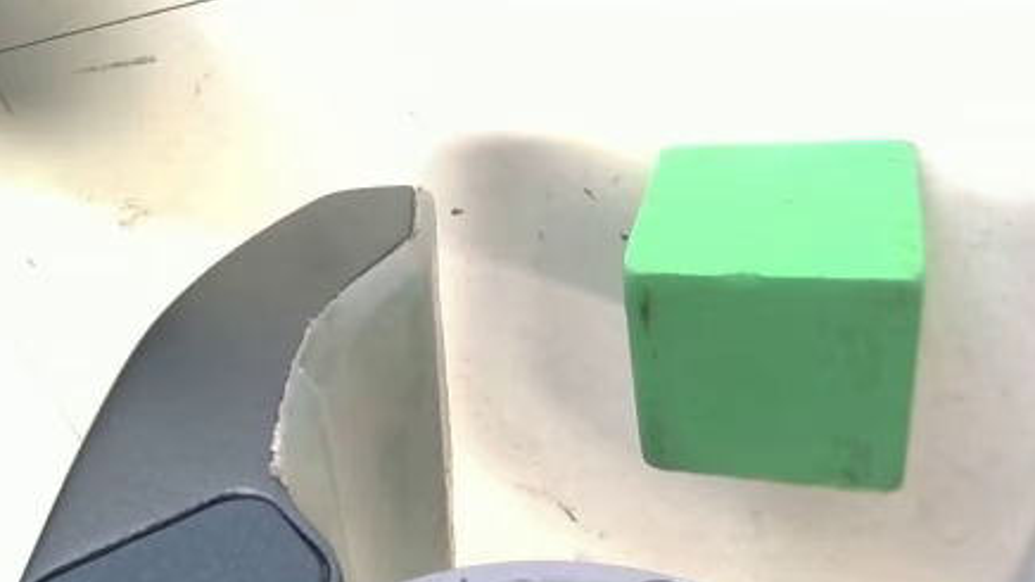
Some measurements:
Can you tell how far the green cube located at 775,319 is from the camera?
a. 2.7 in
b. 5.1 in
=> b. 5.1 in
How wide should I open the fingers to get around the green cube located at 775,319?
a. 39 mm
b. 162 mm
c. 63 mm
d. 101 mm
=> a. 39 mm
